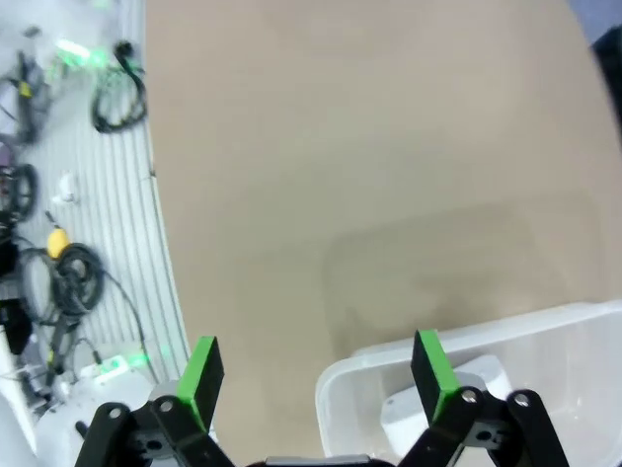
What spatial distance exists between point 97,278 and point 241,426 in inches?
16.71

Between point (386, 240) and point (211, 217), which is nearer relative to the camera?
point (386, 240)

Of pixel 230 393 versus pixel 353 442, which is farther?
pixel 230 393

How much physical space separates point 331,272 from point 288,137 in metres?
0.162

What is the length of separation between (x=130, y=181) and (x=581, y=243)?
0.718 meters

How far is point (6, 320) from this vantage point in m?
0.652

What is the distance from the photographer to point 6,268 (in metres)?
0.688

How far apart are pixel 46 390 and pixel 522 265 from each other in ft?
3.437

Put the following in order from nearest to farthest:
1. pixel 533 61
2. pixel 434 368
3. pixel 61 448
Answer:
pixel 434 368, pixel 533 61, pixel 61 448

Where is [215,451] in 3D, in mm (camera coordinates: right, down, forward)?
(-24, 55, 78)

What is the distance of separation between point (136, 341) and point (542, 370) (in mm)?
673

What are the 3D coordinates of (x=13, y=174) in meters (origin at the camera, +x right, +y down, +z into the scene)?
(-0.761, -0.156, 0.686)

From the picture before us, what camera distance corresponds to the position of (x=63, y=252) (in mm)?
636

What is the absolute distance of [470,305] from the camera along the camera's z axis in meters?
0.363

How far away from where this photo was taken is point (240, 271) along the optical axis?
0.424 meters

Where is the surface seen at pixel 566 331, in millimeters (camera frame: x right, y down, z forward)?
(297, 112, 334)

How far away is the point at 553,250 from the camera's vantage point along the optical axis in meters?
0.338

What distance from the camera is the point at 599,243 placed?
1.058 ft

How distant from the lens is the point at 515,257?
1.147 feet

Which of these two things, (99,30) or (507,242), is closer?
(507,242)

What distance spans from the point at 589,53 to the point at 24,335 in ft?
4.074

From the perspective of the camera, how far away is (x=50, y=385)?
27.23 inches

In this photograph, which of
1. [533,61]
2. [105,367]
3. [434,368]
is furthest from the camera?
[105,367]
